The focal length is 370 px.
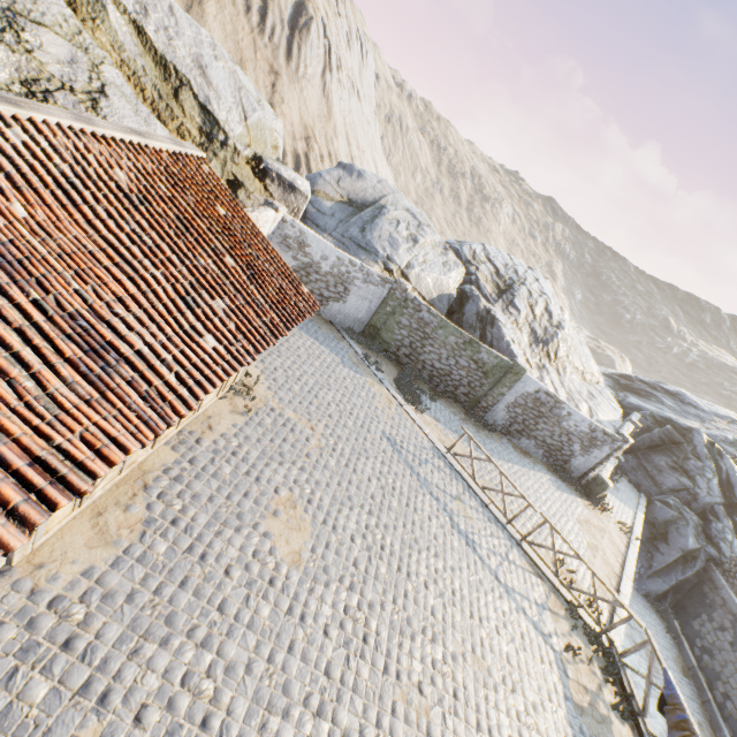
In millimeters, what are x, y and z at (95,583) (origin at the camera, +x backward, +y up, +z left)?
(-5199, -3030, 3859)

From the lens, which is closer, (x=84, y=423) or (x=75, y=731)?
(x=84, y=423)

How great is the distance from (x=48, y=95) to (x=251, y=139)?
721cm

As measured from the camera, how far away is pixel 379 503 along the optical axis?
374 inches

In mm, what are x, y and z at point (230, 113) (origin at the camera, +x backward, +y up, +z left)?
(-13656, 9453, 5100)

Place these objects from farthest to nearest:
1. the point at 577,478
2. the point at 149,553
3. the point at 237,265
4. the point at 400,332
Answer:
the point at 577,478 → the point at 400,332 → the point at 237,265 → the point at 149,553

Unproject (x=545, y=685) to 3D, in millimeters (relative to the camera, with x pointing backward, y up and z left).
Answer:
(-8016, -6901, -3845)

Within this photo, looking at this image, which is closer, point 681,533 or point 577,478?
point 577,478

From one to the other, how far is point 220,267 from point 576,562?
1412 centimetres

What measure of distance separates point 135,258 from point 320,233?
12.4 m

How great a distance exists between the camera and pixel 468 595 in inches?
345

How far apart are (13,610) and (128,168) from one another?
638cm

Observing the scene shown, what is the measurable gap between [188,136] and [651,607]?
30424 millimetres

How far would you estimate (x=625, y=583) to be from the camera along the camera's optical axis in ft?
42.7

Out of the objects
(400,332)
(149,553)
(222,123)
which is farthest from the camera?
(400,332)

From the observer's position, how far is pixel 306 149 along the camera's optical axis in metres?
32.0

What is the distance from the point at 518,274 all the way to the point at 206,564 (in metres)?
26.1

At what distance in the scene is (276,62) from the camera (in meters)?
31.3

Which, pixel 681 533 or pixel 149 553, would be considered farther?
pixel 681 533

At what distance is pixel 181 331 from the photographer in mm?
5020

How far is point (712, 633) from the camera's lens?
57.6 feet

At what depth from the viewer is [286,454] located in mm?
9055

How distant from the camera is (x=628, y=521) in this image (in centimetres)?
1795
